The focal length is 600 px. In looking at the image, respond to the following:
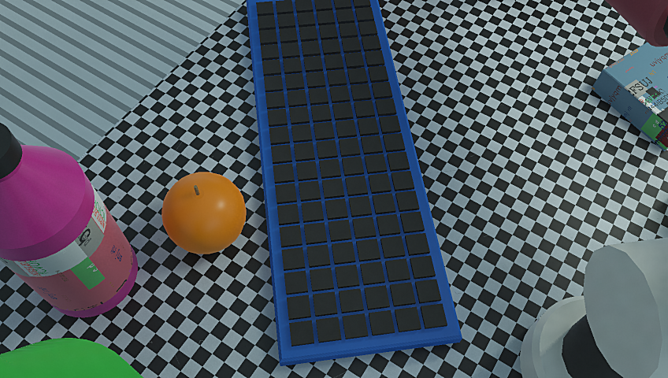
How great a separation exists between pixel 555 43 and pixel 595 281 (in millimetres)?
339

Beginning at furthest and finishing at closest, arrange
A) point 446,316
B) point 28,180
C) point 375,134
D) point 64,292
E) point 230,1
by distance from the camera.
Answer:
1. point 230,1
2. point 375,134
3. point 446,316
4. point 64,292
5. point 28,180

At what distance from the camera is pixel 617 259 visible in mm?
295

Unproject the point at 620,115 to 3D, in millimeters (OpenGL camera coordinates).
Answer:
(261, 67, -543)

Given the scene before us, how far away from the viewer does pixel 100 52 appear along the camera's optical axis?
1.58m

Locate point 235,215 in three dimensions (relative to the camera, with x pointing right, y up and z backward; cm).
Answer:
(-7.2, -1.9, -43.4)

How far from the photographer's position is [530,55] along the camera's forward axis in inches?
22.75

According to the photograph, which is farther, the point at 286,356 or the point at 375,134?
the point at 375,134

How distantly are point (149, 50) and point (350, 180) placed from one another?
49.73 inches

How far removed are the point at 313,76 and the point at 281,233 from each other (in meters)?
0.16

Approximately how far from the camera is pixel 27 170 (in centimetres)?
32.4

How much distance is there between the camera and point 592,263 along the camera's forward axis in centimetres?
32.0

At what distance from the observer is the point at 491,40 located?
0.59m

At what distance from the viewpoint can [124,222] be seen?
0.48 m

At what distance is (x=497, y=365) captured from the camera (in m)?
0.43

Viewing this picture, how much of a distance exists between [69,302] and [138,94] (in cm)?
118.5

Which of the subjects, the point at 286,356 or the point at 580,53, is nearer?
the point at 286,356
